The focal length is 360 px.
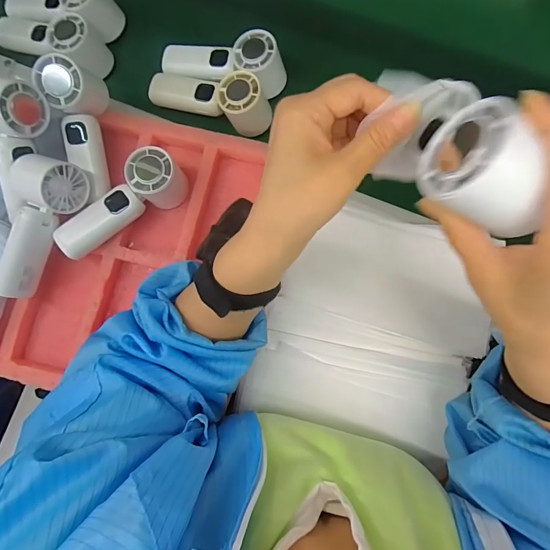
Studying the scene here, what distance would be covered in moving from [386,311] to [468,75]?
1.158 feet

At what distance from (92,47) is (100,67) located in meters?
0.022

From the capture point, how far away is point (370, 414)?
387 mm

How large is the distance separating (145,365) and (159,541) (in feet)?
0.491

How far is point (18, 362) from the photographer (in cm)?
41.7

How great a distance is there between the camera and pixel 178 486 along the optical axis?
201 millimetres

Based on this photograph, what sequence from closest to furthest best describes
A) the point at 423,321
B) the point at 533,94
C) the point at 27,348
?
the point at 533,94 → the point at 423,321 → the point at 27,348

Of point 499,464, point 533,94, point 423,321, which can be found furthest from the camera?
point 423,321

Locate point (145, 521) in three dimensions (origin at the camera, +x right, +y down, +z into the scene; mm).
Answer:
(-62, 118, 176)

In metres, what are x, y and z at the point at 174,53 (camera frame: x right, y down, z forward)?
(-0.125, -0.279, 0.457)

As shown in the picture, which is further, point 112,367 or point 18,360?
point 18,360

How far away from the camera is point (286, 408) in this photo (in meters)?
0.393

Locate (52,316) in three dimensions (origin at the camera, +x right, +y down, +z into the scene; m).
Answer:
(-0.266, 0.050, 0.446)

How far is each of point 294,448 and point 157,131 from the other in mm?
385

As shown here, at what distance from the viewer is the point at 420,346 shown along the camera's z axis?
393 millimetres

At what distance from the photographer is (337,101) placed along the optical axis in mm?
206

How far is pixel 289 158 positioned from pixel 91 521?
0.212 m

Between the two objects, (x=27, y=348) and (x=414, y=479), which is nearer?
(x=414, y=479)

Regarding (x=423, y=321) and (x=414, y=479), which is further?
(x=423, y=321)

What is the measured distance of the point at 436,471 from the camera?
14.17 inches

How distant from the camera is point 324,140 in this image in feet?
0.702

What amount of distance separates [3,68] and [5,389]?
23.92 inches

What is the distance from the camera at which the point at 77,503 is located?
19.1 cm
